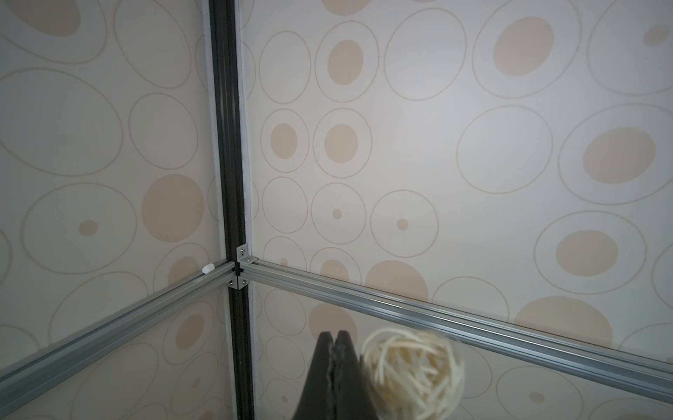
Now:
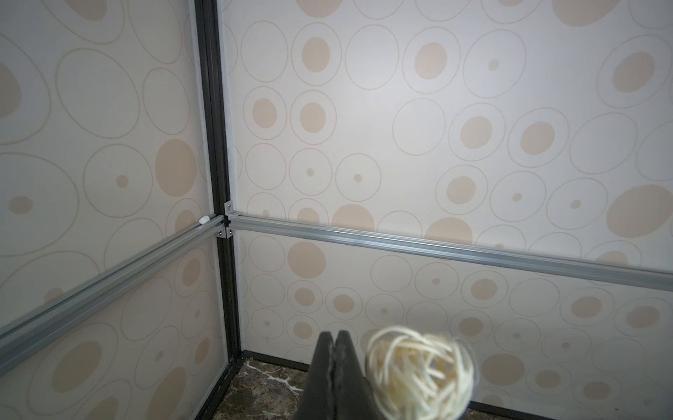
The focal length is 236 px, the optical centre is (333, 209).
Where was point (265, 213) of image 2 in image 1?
[283, 262]
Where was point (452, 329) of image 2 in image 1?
out of view
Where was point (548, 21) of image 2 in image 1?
out of view
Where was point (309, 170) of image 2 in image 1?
[336, 211]
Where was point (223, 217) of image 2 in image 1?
[234, 265]
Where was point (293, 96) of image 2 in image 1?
[317, 118]
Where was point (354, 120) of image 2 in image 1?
[397, 144]
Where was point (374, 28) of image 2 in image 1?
[426, 14]
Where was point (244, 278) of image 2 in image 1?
[260, 338]
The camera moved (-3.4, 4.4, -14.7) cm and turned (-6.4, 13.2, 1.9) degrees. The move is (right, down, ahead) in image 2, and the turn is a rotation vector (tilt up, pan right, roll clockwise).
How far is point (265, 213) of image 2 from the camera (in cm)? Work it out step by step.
Match in image 1: (283, 262)
Lens distortion: small
Without the rotation = (283, 262) rotated by (6.4, -13.2, -1.9) degrees = (225, 240)
Shift in x = 225 - 265 = -40 px
Pixels from centre = 225 - 333 = -108 px
Depth = (focal length × move right - pixels from centre × move ahead) / shift = (236 × (-3.4) - (-108) × (-14.7)) / (-40) = (-802.4 - 1587.6) / (-40) = -2390 / (-40) = 59.8 cm
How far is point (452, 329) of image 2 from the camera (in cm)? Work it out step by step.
Match in image 1: out of view, so can't triangulate
Depth by eye ≈ 62.5 cm
